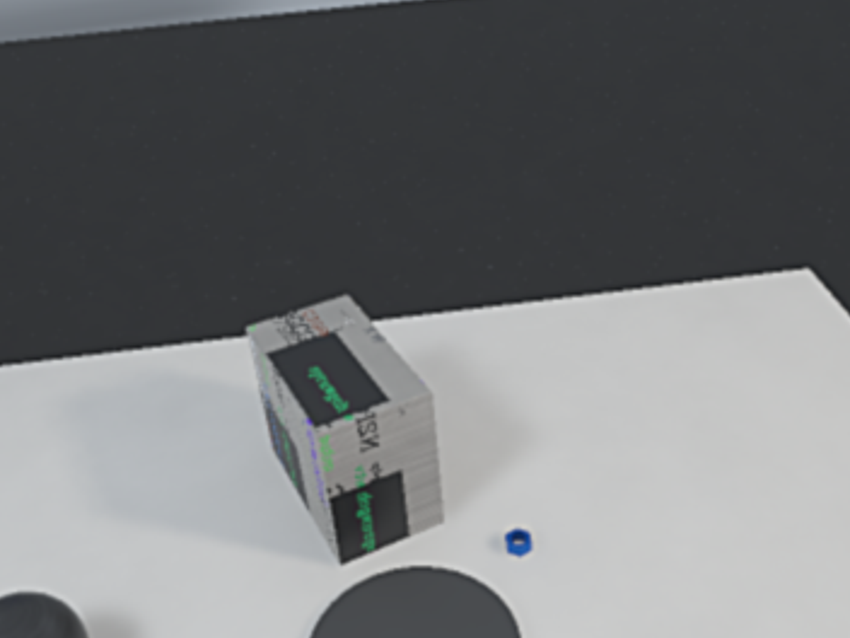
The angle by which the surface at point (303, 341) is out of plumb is 90 degrees.
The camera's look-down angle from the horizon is 33 degrees.
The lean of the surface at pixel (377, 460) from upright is 0 degrees.
